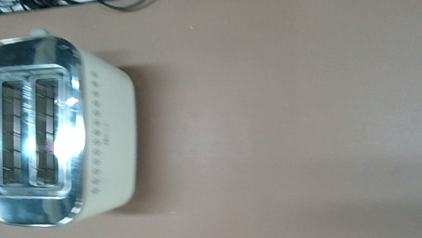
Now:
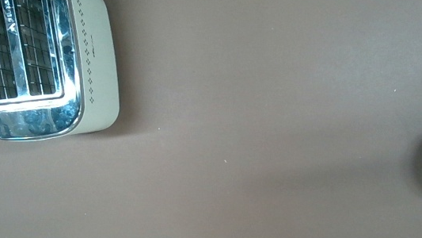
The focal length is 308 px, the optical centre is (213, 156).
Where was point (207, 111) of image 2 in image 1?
[225, 200]
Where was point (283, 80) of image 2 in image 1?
[313, 175]
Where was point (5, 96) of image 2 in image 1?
[15, 179]
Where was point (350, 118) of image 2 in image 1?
[391, 227]
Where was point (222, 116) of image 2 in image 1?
[240, 207]
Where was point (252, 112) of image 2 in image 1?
[275, 206]
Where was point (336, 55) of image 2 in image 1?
[378, 153]
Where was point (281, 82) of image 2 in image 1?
[310, 177]
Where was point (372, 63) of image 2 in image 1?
out of view
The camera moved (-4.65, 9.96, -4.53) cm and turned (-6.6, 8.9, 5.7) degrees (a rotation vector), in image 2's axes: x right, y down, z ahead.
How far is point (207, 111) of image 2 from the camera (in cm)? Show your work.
Match in image 1: (225, 200)
Lens distortion: small
With the camera's turn undone = (225, 200) rotated by (6.6, -8.9, -5.7) degrees = (180, 165)
Parallax in y = 165 − 111 = 54 px
Pixels from centre = 165 − 156 = 9 px
Depth = (focal length × move down − pixels from centre × move ahead) / parallax = (308 × 9.96 − 9 × (-4.53)) / 54 = (3067.68 − (-40.77)) / 54 = 3108.45 / 54 = 57.6 cm
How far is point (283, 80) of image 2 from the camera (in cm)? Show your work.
Match in image 1: (313, 175)
Lens distortion: small
With the camera's turn undone = (313, 175) rotated by (6.6, -8.9, -5.7) degrees = (262, 132)
Parallax in y = 132 − 80 = 52 px
Pixels from centre = 132 − 156 = -24 px
Depth = (focal length × move down − pixels from centre × move ahead) / parallax = (308 × 9.96 − (-24) × (-4.53)) / 52 = (3067.68 − 108.72) / 52 = 2958.96 / 52 = 56.9 cm
